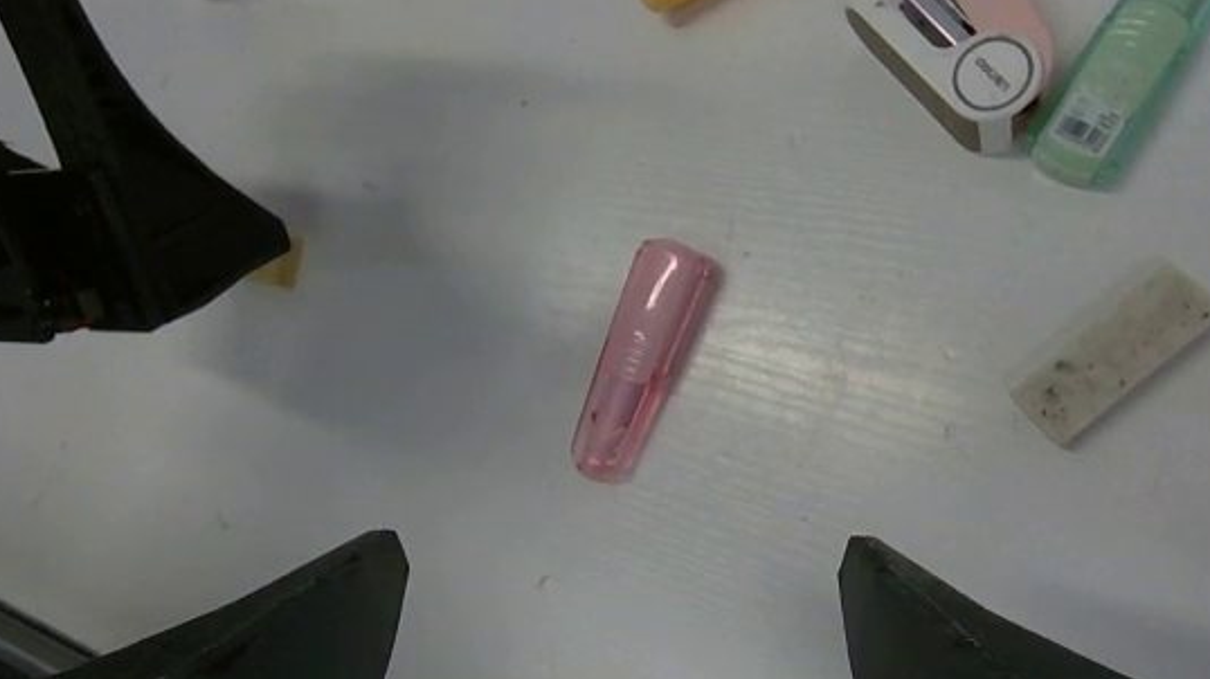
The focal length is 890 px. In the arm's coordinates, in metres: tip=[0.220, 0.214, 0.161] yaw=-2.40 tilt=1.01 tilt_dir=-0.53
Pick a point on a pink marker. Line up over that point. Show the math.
Pink marker: at (644, 363)
Spot straight below the gripper: (833, 536)
Gap right in the picture ≈ -0.060 m
Gap up in the picture ≈ 0.056 m
Picture right, in the arm's axes = (cos(yaw), sin(yaw)) = (cos(-2.40), sin(-2.40)) = (-0.737, -0.675)
Picture up, in the arm's axes = (-sin(yaw), cos(yaw)) = (0.675, -0.737)
Move = gap right × picture right + gap up × picture up = -0.060 × (-0.737, -0.675) + 0.056 × (0.675, -0.737) = (0.082, -0.001) m
Goal = tip + move = (0.220, 0.214) + (0.082, -0.001) = (0.302, 0.213) m
Distance to move = √(0.082² + (-0.001)²) = 0.082 m
Lined up before the move (within 0.02 m)? 0.082 ≥ 0.02, so no
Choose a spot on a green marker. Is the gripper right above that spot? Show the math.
Green marker: at (1154, 37)
Spot straight below the gripper: (833, 536)
Gap right in the picture ≈ 0.093 m
Gap up in the picture ≈ 0.136 m
Picture right, in the arm's axes = (cos(yaw), sin(yaw)) = (cos(-2.40), sin(-2.40)) = (-0.737, -0.675)
Picture up, in the arm's axes = (-sin(yaw), cos(yaw)) = (0.675, -0.737)
Move = gap right × picture right + gap up × picture up = 0.093 × (-0.737, -0.675) + 0.136 × (0.675, -0.737) = (0.023, -0.163) m
Goal = tip + move = (0.220, 0.214) + (0.023, -0.163) = (0.243, 0.051) m
Distance to move = √(0.023² + (-0.163)²) = 0.165 m
Lined up (within 0.02 m)? 0.165 ≥ 0.02, so no
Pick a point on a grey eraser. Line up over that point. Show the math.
Grey eraser: at (1116, 349)
Spot straight below the gripper: (833, 536)
Gap right in the picture ≈ 0.081 m
Gap up in the picture ≈ 0.052 m
Picture right, in the arm's axes = (cos(yaw), sin(yaw)) = (cos(-2.40), sin(-2.40)) = (-0.737, -0.675)
Picture up, in the arm's axes = (-sin(yaw), cos(yaw)) = (0.675, -0.737)
Move = gap right × picture right + gap up × picture up = 0.081 × (-0.737, -0.675) + 0.052 × (0.675, -0.737) = (-0.025, -0.093) m
Goal = tip + move = (0.220, 0.214) + (-0.025, -0.093) = (0.195, 0.121) m
Distance to move = √((-0.025)² + (-0.093)²) = 0.096 m
Lined up before the move (within 0.02 m)? 0.096 ≥ 0.02, so no
